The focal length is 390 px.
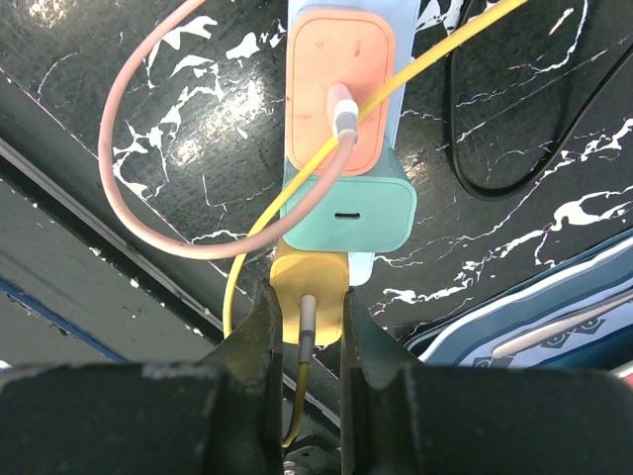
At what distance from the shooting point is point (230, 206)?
199 millimetres

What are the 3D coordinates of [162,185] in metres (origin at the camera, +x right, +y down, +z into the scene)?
(-0.078, -0.028, 0.191)

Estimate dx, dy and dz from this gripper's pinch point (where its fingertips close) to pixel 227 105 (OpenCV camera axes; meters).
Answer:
(-0.039, -0.079, 0.021)

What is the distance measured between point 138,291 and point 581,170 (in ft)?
0.819

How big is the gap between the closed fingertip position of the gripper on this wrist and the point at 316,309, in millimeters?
15

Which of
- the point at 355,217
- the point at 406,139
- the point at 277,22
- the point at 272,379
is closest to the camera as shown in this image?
the point at 272,379

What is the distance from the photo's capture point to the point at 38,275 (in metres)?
0.217

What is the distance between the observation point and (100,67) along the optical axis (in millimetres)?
160

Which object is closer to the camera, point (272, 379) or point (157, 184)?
point (272, 379)

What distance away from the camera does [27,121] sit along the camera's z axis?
17.5 centimetres

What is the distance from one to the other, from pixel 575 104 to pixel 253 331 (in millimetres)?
176

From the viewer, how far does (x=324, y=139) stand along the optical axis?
11.0 centimetres

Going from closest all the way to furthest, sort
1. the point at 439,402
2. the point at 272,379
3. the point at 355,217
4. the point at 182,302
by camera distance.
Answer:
the point at 439,402
the point at 272,379
the point at 355,217
the point at 182,302

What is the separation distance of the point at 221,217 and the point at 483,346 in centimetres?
19.3

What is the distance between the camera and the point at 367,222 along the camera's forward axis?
12.4 centimetres

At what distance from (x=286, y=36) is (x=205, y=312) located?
0.554 ft

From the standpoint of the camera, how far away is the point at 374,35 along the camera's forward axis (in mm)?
95

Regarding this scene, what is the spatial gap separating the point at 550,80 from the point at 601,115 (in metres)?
0.034

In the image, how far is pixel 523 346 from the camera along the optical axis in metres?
0.263

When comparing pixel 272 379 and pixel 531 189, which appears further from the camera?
pixel 531 189

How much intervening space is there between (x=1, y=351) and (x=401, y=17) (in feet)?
0.979

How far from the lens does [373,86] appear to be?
10.2cm

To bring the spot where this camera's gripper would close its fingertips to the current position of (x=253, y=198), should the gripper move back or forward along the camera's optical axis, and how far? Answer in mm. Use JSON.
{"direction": "forward", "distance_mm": 47}

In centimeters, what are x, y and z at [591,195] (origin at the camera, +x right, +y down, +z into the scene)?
(14.3, -2.4, 20.2)

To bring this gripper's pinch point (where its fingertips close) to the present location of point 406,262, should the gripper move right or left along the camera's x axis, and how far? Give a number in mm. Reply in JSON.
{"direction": "right", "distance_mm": 52}

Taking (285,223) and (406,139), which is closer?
(285,223)

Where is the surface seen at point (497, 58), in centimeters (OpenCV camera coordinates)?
(7.5, -7.8, 16.3)
